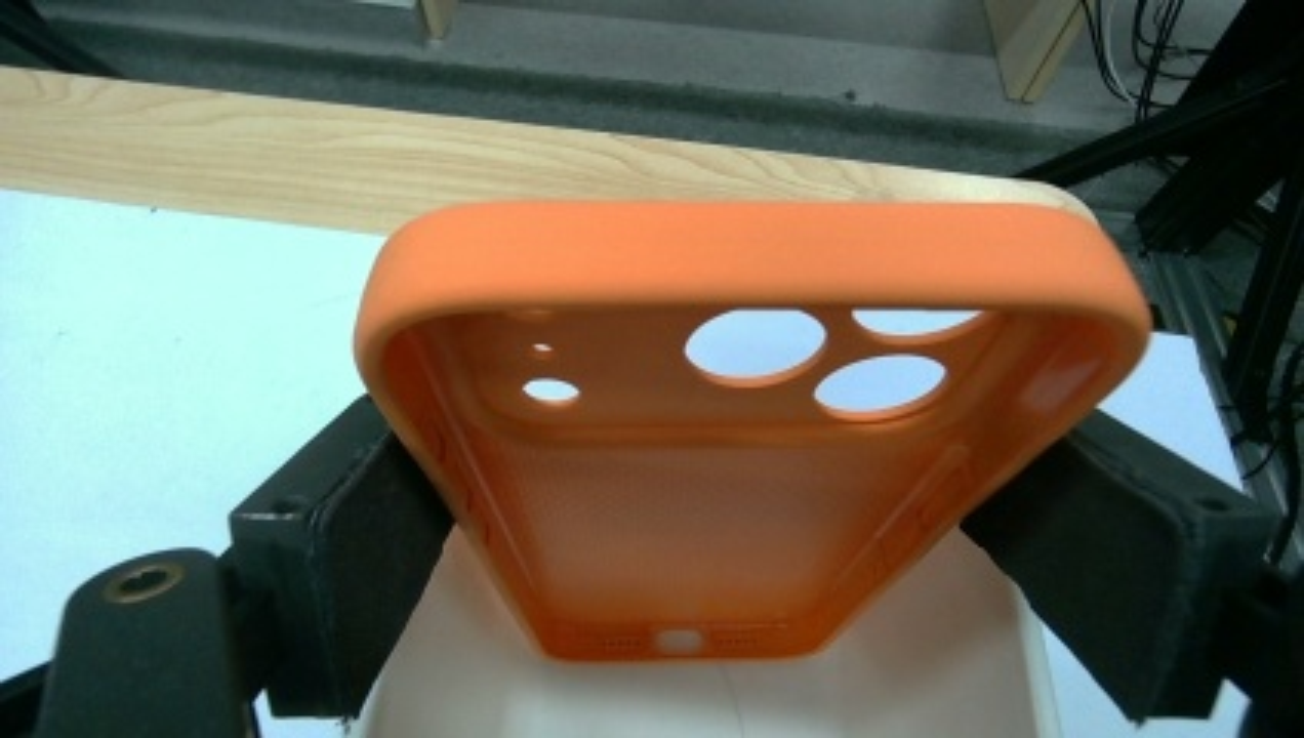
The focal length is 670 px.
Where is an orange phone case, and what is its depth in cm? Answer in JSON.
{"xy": [693, 508], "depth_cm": 9.9}
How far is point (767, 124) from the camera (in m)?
1.274
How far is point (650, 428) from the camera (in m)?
0.082
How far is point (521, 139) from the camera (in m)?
0.319
